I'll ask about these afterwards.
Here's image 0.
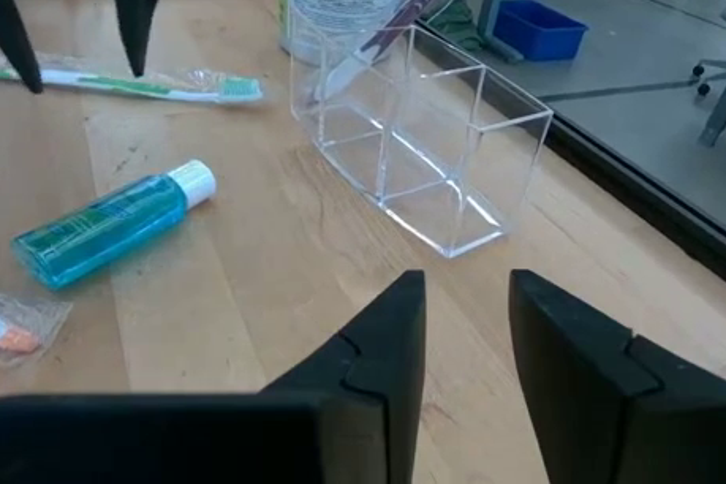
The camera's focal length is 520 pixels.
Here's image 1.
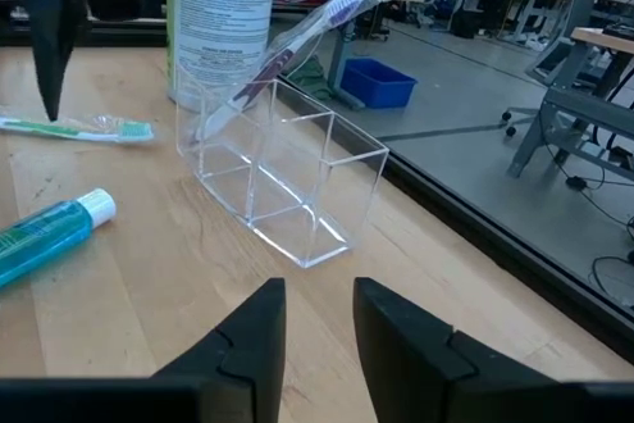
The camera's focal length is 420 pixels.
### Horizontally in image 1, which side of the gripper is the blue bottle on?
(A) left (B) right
A

